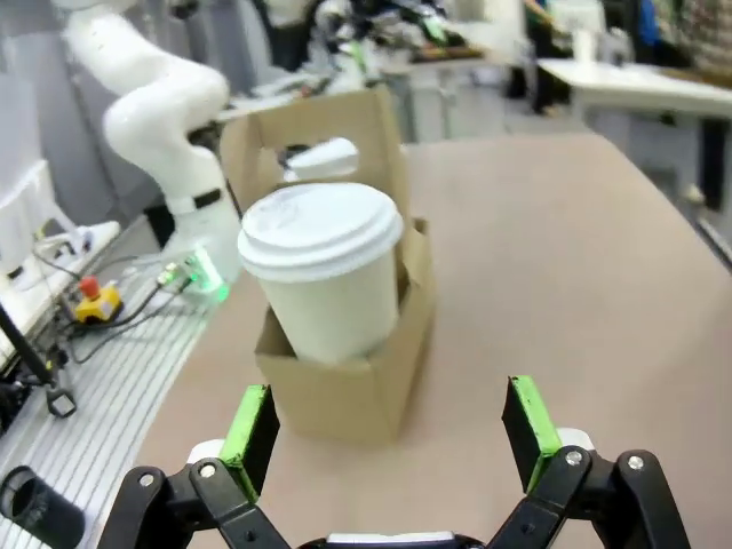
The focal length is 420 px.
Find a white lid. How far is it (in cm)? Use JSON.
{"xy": [316, 231], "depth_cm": 20.8}
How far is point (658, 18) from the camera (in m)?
2.73
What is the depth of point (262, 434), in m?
0.12
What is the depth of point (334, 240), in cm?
20.3
